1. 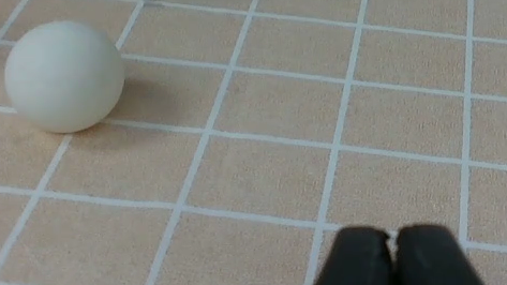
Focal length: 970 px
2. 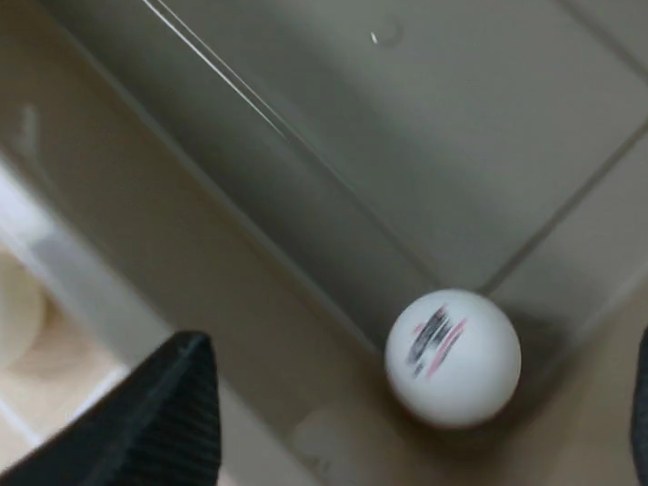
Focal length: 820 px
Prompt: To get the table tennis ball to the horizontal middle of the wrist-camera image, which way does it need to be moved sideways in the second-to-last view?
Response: Right

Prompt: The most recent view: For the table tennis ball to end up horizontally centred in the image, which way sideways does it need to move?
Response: Left

